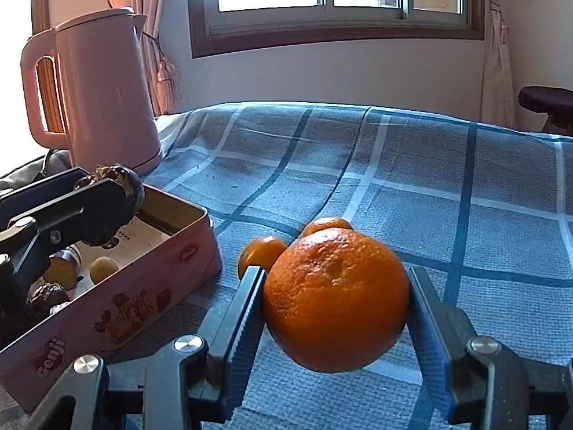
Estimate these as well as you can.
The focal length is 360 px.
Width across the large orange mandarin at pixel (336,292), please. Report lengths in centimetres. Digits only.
4.4
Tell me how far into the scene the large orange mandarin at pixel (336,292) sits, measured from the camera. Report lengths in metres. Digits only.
0.094
